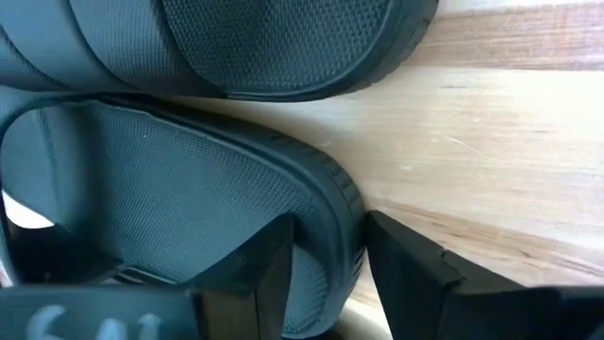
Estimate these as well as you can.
Question: right of the claw: the black slide at column 252, row 50?
(1) No
(2) Yes
Answer: 1

Question: Find the distance between the black slide at column 252, row 50 and the camera.
(1) 7.5 centimeters
(2) 3.5 centimeters
Answer: 1

